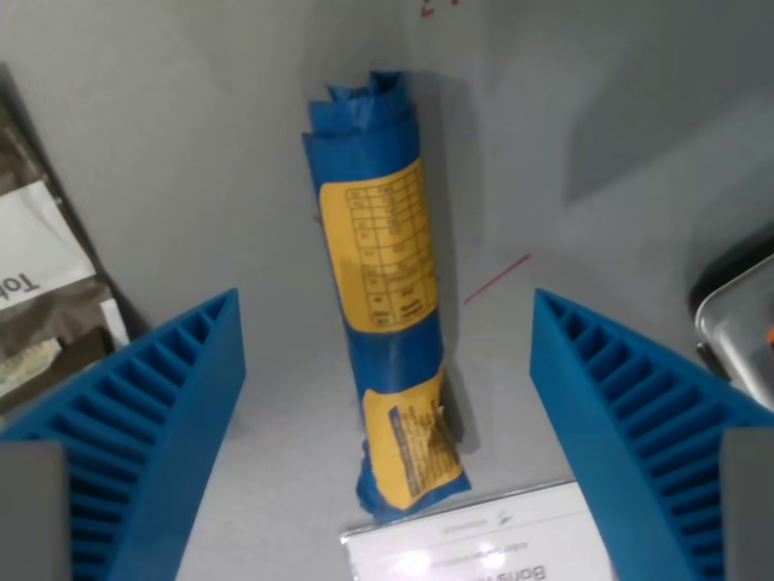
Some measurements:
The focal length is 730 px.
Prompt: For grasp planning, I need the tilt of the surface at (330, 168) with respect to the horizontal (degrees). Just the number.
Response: 44

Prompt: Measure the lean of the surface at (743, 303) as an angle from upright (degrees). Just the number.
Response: 66

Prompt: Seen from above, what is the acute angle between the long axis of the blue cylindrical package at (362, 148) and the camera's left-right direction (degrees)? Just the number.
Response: 81

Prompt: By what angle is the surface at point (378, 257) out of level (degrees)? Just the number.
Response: 13

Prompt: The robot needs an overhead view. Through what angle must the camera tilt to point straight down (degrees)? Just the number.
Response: 21

